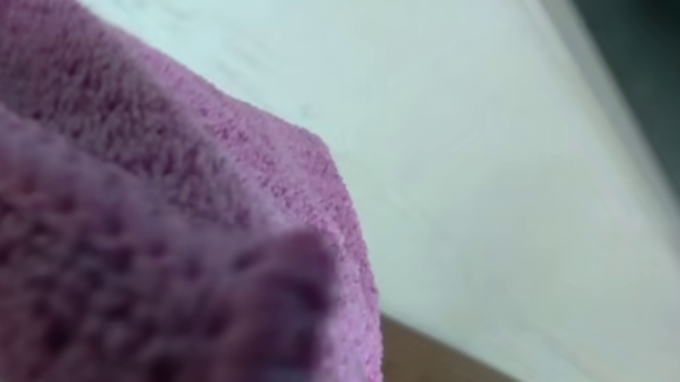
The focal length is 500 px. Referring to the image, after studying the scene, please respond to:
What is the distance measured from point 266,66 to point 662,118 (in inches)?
16.07

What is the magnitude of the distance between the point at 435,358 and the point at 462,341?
89 millimetres

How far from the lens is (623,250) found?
686 millimetres

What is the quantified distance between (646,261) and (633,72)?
33.8 cm

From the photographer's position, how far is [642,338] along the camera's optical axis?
0.919m

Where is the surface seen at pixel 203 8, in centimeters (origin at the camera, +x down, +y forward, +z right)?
(-14.1, 37.9, -10.6)

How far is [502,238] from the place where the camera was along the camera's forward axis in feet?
2.117

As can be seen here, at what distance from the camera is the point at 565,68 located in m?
0.447

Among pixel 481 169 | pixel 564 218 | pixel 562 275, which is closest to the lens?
pixel 481 169

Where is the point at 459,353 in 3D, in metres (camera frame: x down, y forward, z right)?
(0.292, 0.905, 0.212)

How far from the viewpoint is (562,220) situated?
62.3 centimetres

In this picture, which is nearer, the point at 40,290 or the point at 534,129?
the point at 40,290

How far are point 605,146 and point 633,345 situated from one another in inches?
23.58

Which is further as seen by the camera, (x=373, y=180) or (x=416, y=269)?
(x=416, y=269)

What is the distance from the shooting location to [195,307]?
6.0 centimetres

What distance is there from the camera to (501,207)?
0.597 meters

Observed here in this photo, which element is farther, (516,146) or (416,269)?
(416,269)

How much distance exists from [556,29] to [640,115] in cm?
17.8

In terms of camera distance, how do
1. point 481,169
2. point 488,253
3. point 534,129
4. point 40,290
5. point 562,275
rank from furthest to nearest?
point 562,275, point 488,253, point 481,169, point 534,129, point 40,290

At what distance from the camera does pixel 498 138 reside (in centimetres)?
50.8

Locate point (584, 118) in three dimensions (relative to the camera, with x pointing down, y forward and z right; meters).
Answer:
(-0.068, 0.494, 0.228)

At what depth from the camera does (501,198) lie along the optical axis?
0.584 metres

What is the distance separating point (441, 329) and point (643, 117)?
453 mm
